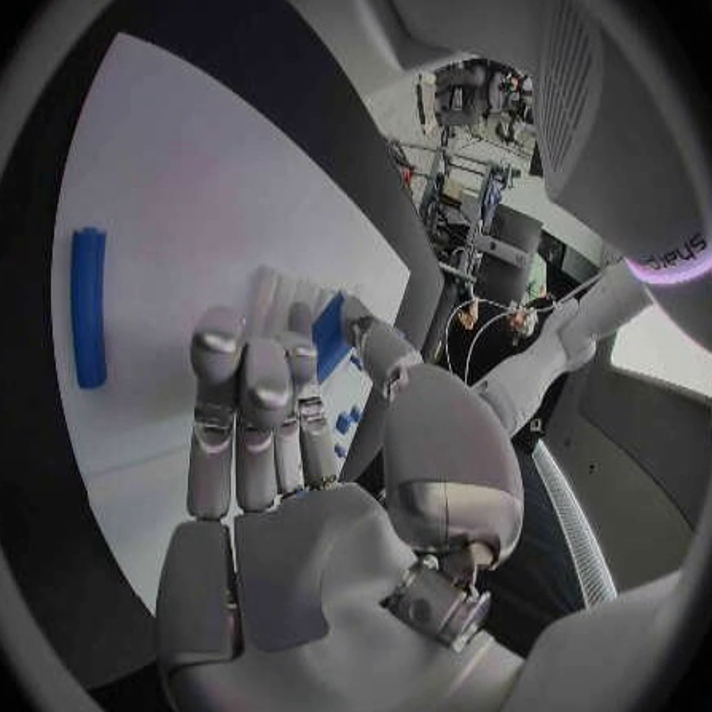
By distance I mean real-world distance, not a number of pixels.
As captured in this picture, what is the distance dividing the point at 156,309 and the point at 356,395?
0.280m

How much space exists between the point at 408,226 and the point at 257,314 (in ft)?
0.791

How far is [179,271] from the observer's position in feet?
0.257

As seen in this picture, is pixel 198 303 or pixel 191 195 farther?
pixel 198 303

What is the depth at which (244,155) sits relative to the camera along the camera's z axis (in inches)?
3.28

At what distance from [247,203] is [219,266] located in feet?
0.106

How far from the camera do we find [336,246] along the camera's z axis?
0.171 metres

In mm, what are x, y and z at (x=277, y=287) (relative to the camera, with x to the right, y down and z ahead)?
(-53, -38, 136)

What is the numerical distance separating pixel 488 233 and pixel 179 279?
1.520 meters

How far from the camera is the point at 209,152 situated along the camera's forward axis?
2.68 inches

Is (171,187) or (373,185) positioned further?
(373,185)

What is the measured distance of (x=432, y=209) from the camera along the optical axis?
3.913 feet

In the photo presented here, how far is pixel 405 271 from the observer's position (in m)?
0.324

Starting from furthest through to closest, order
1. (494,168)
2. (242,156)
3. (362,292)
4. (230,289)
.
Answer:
1. (494,168)
2. (362,292)
3. (230,289)
4. (242,156)

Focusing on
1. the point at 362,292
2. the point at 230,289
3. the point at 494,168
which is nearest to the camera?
the point at 230,289

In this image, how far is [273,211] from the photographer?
11.1cm

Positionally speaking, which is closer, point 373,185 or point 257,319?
point 257,319

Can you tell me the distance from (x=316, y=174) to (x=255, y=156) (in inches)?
1.90

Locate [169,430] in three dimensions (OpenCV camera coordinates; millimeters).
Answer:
(-114, 37, 97)

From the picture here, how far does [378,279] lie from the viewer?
9.97 inches

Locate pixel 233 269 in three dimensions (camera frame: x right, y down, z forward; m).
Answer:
(-0.069, -0.039, 0.104)

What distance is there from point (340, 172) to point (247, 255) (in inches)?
3.61

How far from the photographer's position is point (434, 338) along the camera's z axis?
145.9 centimetres
